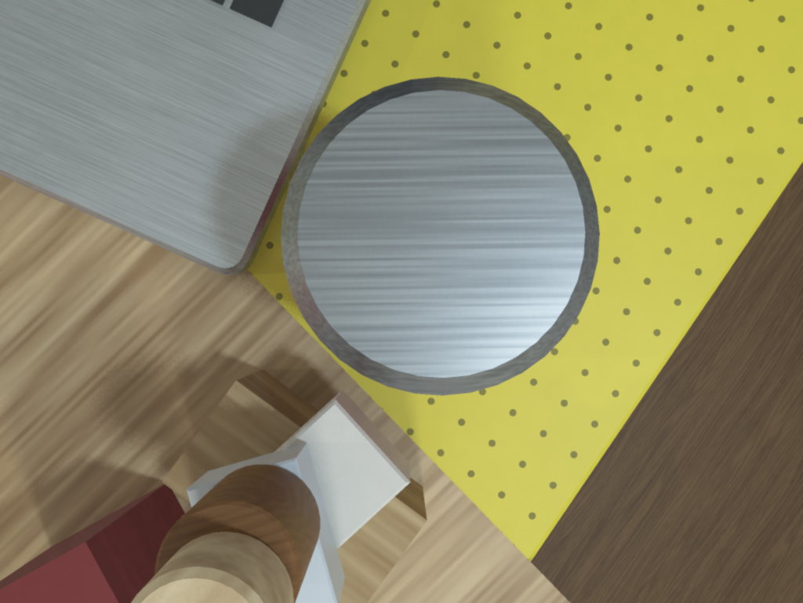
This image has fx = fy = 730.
(1) Does pixel column 290, row 10 sit beyond the 0.2 meters mark from the camera? Return JSON.
Solution: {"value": true}
(2) What's the depth to the can at pixel column 440, row 235 (m)? Return JSON.
Solution: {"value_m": 0.148}
(3) Between pixel column 499, row 183 and pixel column 17, row 172, which is further from where the shot was taken? Return JSON.
Solution: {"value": "pixel column 17, row 172"}
(4) Pixel column 274, row 219 vs pixel column 327, row 194: how much deeper into the scene is the first (m)? Return JSON.
Solution: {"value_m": 0.122}
(5) Compute the norm of the vector from pixel column 499, row 183 to the can at pixel column 440, row 235. Give it in m. Return JSON.
Solution: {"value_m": 0.016}
